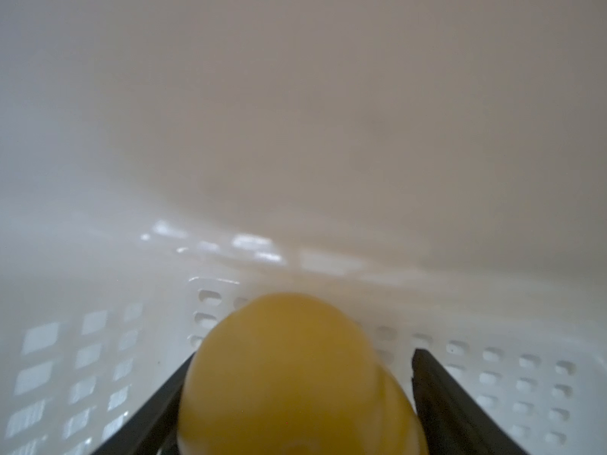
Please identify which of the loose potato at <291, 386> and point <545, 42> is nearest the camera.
The loose potato at <291, 386>.

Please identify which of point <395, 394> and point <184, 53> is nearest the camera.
Point <395, 394>.

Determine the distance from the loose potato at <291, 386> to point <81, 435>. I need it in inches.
5.2 inches.

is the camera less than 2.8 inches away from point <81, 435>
No.

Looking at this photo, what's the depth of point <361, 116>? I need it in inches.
4.6 inches.

